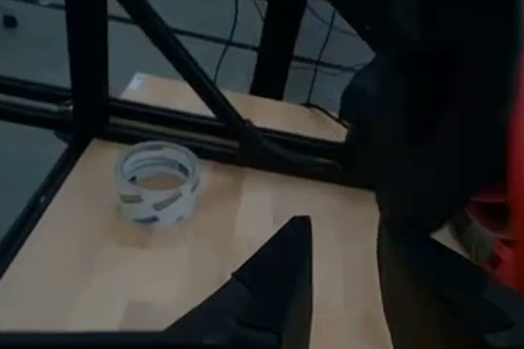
true width of the tape roll: 88 millimeters
depth of the tape roll: 508 millimeters
